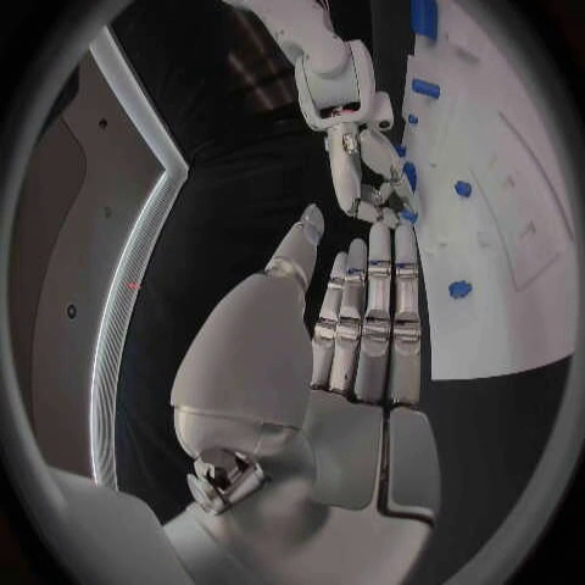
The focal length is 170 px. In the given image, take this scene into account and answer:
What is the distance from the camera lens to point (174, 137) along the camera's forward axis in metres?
1.110

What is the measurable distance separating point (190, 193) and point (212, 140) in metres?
0.462

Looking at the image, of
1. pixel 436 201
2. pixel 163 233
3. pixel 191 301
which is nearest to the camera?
pixel 436 201

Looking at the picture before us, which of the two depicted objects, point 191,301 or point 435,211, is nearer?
point 435,211

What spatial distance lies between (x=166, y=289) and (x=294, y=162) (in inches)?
42.30

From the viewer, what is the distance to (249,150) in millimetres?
1183

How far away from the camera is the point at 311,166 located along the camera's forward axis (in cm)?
98.1

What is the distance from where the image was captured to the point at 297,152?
3.503 ft

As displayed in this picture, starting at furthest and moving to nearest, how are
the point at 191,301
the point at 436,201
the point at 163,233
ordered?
the point at 163,233 > the point at 191,301 > the point at 436,201

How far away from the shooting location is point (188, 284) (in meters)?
0.819

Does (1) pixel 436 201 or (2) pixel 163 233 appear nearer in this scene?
(1) pixel 436 201

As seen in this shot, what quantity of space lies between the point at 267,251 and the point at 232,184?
60.8 cm

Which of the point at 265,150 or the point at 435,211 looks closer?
the point at 435,211

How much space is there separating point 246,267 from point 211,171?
0.962 meters

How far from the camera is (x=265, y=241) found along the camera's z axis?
837mm

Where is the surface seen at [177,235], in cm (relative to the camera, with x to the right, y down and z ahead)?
(-83.2, -32.6, 97.3)

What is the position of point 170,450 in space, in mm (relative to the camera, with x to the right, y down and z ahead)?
(-596, 599, 513)

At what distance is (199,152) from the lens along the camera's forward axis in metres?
1.226

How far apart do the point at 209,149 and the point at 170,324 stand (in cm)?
130.6

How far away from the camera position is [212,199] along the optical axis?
1035 mm

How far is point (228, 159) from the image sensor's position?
3.928 ft

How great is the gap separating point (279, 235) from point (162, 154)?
1.433 metres

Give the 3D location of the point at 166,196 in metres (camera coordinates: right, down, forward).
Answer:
(-1.097, -0.659, 1.070)
